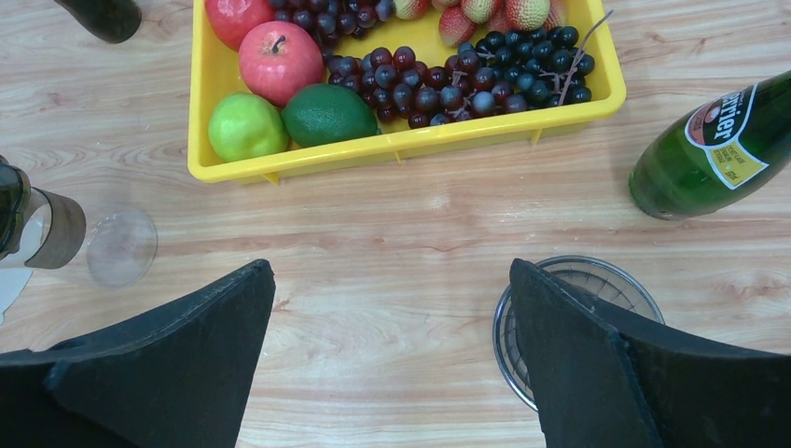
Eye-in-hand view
- L/R of the green bottle at pixel (717, 154) w.r.t. gripper: Right
- end effector to the green bottle at pixel (717, 154) axial: 102 mm
